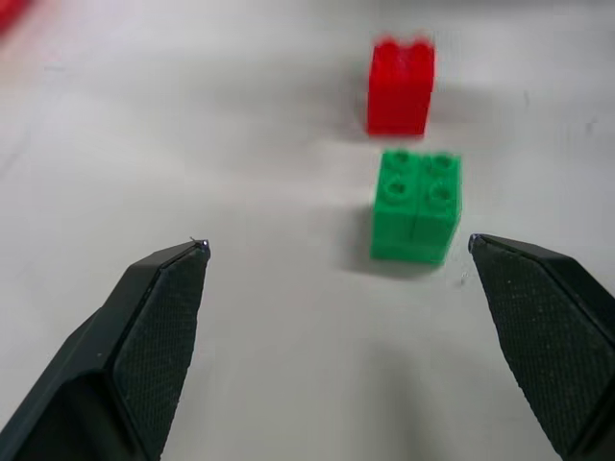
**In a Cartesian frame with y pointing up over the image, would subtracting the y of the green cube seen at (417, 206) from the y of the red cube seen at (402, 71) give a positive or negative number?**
positive

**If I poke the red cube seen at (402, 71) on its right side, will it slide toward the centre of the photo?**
yes

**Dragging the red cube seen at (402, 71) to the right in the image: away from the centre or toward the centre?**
away from the centre

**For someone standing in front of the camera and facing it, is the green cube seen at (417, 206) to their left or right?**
left

